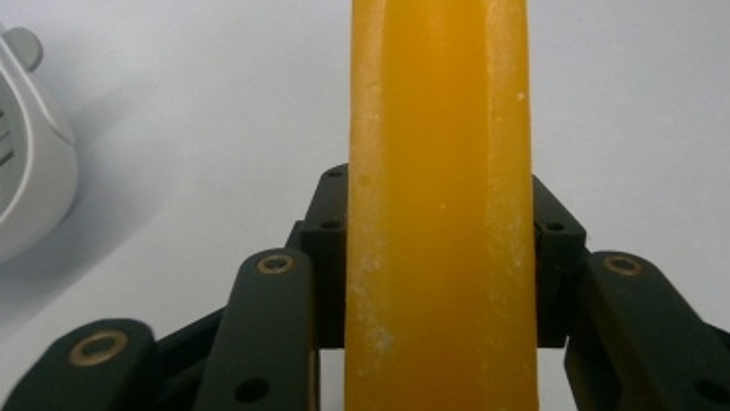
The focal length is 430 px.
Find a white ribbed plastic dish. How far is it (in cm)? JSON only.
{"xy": [14, 185], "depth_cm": 15.0}
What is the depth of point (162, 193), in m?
0.200
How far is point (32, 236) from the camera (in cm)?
16.3
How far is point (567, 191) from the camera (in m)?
0.218
